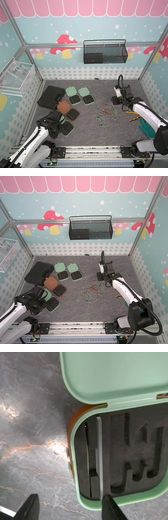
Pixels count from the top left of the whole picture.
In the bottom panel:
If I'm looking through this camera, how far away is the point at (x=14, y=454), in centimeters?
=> 13 centimeters
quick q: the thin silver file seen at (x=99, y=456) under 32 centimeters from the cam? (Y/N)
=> Y
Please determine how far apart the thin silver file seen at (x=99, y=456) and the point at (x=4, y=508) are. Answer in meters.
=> 0.12 meters
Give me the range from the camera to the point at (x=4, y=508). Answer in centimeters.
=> 15 centimeters
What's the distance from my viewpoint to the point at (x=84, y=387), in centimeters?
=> 11 centimeters
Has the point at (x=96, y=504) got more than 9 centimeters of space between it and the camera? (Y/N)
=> Y
